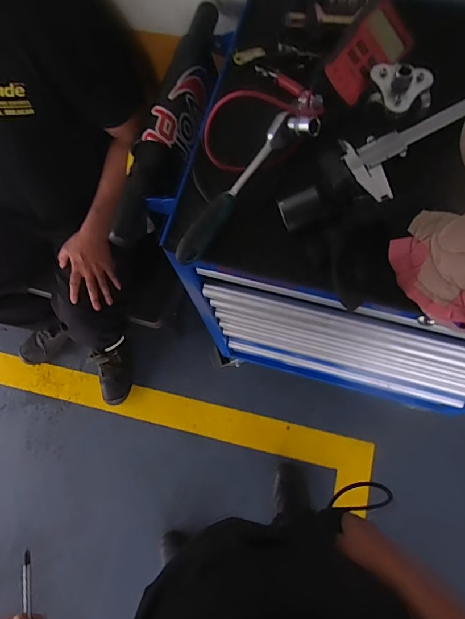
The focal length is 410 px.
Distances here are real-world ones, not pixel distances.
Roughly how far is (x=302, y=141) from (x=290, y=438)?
1104 millimetres

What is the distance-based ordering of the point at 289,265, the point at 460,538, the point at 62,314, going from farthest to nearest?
the point at 460,538, the point at 62,314, the point at 289,265

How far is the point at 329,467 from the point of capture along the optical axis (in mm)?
1359

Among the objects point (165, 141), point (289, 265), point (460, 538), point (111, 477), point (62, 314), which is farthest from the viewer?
point (460, 538)

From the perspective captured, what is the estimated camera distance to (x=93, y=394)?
1441 millimetres

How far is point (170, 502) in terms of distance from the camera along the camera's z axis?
1.35m

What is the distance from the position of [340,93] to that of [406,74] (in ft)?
0.25

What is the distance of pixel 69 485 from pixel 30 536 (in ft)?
0.58

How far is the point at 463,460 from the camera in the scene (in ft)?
5.15

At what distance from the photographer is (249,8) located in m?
0.59

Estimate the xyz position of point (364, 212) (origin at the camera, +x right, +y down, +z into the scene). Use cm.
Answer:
(15.0, -11.1, 47.1)

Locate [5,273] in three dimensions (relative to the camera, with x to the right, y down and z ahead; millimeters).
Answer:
(-618, -98, 1124)

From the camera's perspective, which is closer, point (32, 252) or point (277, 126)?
point (277, 126)

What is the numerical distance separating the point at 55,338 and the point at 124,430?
39.7 centimetres

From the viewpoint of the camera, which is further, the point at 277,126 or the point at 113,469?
the point at 113,469

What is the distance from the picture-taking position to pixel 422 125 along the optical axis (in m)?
0.52

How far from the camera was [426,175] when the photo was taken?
1.666 ft

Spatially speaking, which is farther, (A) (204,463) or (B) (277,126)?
(A) (204,463)

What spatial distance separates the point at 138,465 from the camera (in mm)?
1387

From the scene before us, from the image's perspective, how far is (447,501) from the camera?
1708 mm

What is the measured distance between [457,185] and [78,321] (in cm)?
83.6

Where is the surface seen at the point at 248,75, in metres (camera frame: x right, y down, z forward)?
(0.022, -0.326, 0.573)

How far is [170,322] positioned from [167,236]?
35.15 inches
